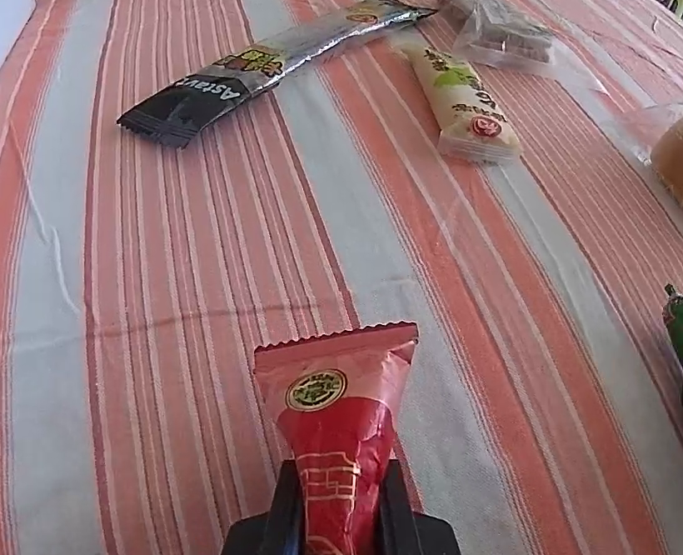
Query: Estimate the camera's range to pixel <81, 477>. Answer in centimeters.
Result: 11.6 centimeters
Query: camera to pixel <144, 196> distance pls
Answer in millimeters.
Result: 179 millimeters
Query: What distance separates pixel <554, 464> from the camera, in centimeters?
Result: 14.0 centimeters
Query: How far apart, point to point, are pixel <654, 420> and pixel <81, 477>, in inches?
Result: 7.4 inches
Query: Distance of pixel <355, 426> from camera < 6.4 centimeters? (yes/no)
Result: No
